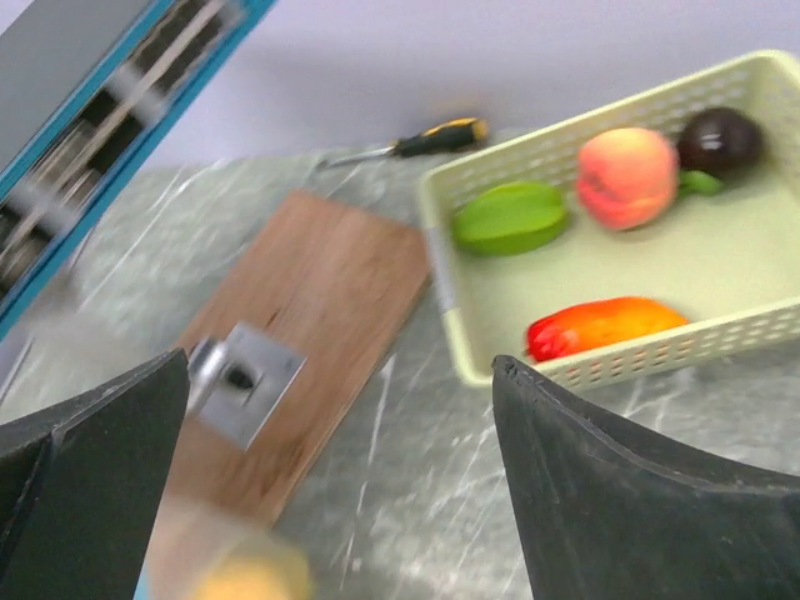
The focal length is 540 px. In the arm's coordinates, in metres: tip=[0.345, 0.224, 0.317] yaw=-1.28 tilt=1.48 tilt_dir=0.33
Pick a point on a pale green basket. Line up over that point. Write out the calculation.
Pale green basket: pixel (758, 256)
Spot straight below the gripper: (517, 550)
Gap right in the image ≈ 0.215 m
Gap up in the image ≈ 0.194 m
Image right, in the arm's axes = (cos(yaw), sin(yaw)) = (cos(-1.28), sin(-1.28)) = (0.287, -0.958)
Image up, in the arm's axes = (-sin(yaw), cos(yaw)) = (0.958, 0.287)
Move = gap right × image right + gap up × image up = 0.215 × (0.287, -0.958) + 0.194 × (0.958, 0.287) = (0.248, -0.150) m
Target = tip + move = (0.345, 0.224) + (0.248, -0.150) = (0.593, 0.074) m
Length of the move = √(0.248² + (-0.150)²) = 0.290 m
Lined up to begin with (within 0.02 m)? 0.290 ≥ 0.02, so no
